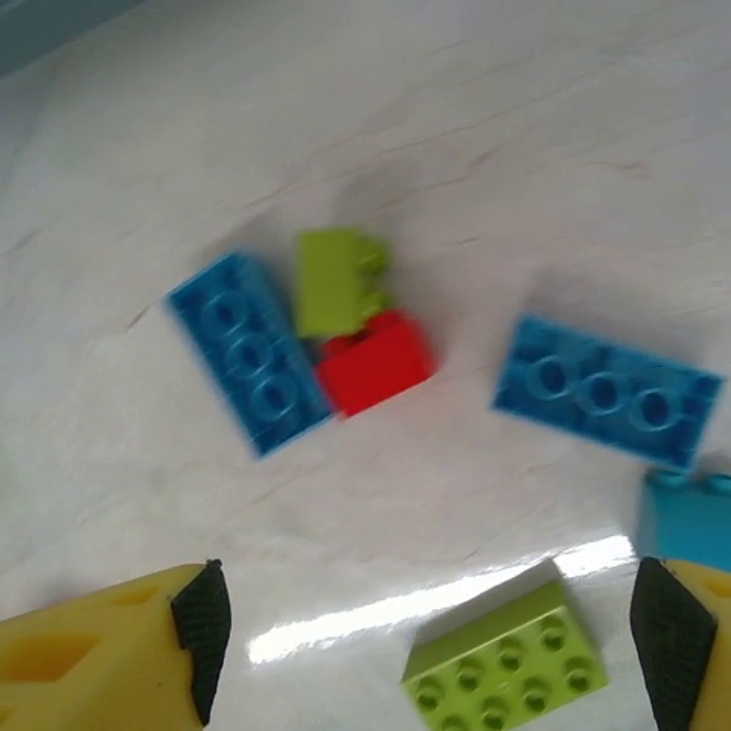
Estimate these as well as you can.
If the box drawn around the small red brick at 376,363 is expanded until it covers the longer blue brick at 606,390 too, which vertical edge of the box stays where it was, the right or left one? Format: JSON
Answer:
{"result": "left"}
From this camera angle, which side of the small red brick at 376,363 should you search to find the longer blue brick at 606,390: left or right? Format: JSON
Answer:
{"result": "right"}
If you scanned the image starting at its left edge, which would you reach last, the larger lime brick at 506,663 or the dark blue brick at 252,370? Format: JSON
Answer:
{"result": "the larger lime brick"}
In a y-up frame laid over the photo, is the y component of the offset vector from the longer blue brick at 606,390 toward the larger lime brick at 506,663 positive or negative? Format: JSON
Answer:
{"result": "negative"}
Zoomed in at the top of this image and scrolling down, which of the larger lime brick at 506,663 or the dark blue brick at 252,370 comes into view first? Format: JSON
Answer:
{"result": "the dark blue brick"}
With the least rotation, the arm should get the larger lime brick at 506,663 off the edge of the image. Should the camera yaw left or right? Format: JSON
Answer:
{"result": "left"}
